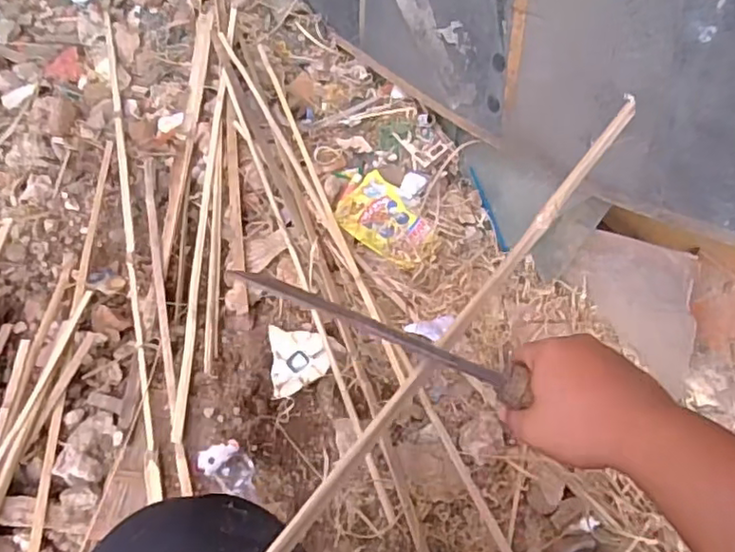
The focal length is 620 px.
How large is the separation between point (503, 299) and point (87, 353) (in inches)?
23.81

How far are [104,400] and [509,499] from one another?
544 mm

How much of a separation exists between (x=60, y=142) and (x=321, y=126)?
1.568 feet

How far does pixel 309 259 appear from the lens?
3.057ft

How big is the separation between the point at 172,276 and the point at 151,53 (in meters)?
0.576

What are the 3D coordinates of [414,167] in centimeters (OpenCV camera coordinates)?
(8.0, -18.4, 104.1)

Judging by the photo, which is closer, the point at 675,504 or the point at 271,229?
the point at 675,504

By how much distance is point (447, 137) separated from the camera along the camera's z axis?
1.062 m

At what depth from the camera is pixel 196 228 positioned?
1.025 metres

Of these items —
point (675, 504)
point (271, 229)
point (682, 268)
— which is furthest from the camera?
point (271, 229)

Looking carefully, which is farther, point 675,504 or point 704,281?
point 704,281

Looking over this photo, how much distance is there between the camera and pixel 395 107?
110.9cm

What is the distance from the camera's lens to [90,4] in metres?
1.391

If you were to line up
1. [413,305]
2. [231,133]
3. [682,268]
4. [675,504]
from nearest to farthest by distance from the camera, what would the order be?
[675,504] < [682,268] < [413,305] < [231,133]

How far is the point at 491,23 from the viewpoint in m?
0.830

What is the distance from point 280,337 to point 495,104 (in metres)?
0.460

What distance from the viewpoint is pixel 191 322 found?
910 mm

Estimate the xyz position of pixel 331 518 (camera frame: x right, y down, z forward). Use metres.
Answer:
(-0.044, 0.300, 0.770)

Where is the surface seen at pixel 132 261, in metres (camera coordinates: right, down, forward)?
(-0.372, -0.023, 0.988)

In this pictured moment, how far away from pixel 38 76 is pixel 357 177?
0.741 meters

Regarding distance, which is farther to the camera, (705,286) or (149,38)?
(149,38)

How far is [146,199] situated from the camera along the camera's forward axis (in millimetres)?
1059

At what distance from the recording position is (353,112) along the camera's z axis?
3.717 ft
